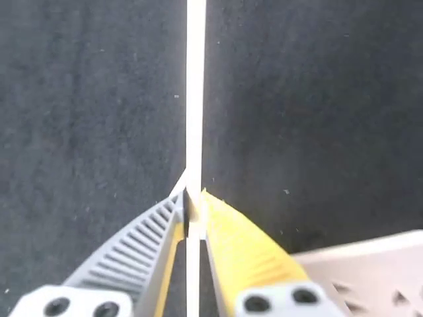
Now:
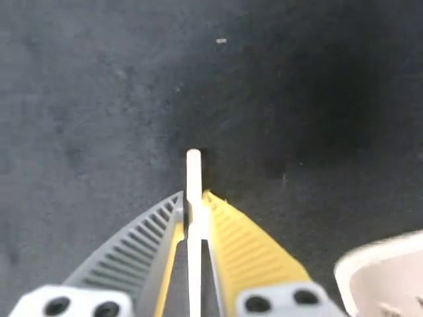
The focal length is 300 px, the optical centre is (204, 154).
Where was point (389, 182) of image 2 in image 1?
[270, 210]
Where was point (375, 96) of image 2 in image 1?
[258, 147]
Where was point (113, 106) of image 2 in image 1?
[107, 120]
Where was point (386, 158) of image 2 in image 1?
[266, 190]
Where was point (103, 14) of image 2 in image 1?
[118, 69]
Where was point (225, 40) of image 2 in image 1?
[179, 97]
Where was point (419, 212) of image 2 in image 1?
[292, 240]
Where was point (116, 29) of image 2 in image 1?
[123, 78]
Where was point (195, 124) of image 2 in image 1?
[153, 142]
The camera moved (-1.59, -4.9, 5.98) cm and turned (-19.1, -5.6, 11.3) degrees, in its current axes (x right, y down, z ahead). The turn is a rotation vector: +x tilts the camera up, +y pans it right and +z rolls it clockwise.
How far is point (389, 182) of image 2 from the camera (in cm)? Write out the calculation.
Match in image 1: (270, 210)
Lens distortion: small
Without the rotation = (270, 210) rotated by (19.1, 5.6, -11.3) degrees = (302, 92)
Disparity in y = 92 - 182 = -90 px
Pixels from centre = 92 - 154 = -62 px
Depth = (focal length * move down - pixels from centre * move ahead) / disparity = (300 * (-4.9) - (-62) * 5.98) / (-90) = (-1470 - (-370.76)) / (-90) = -1099.24 / (-90) = 12.2 cm
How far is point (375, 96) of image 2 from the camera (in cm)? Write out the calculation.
Match in image 1: (258, 147)
Lens distortion: small
Without the rotation = (258, 147) rotated by (19.1, 5.6, -11.3) degrees = (281, 26)
Disparity in x = 281 - 375 = -94 px
Pixels from centre = 281 - 204 = 77 px
Depth = (focal length * move right - pixels from centre * move ahead) / disparity = (300 * (-1.59) - 77 * 5.98) / (-94) = (-477 - 460.46) / (-94) = -937.46 / (-94) = 10.0 cm
